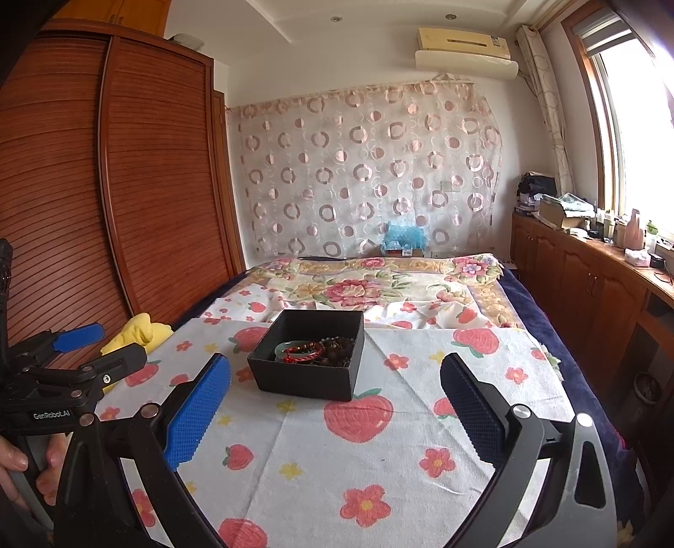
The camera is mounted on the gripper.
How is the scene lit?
Daylight from a bright window on the right
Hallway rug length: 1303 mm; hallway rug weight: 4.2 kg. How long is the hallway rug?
1303 mm
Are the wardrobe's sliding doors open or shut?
Shut
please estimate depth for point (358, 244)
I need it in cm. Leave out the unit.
222.2
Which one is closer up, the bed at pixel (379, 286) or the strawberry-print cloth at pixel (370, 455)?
strawberry-print cloth
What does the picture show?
A bedroom seen from a gripper camera, with a dark box of bracelets and beads on a bed covered by a strawberry-print cloth.
